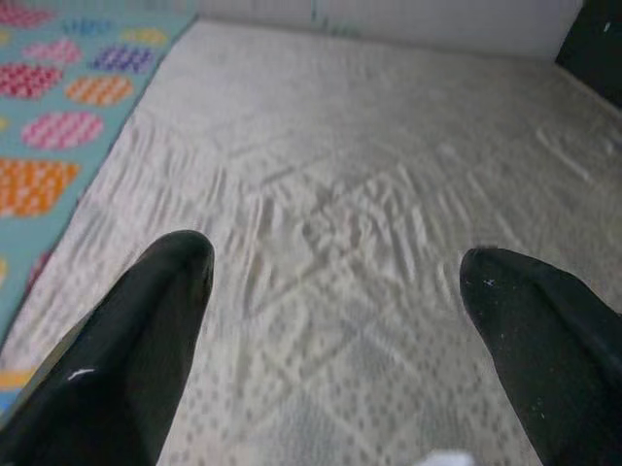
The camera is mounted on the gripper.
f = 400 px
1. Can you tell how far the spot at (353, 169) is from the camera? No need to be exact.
70 cm
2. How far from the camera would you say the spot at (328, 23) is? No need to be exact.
123 cm
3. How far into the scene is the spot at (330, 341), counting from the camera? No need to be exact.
44 cm
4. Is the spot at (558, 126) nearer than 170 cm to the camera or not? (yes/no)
Yes
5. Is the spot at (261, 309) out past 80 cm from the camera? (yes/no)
No
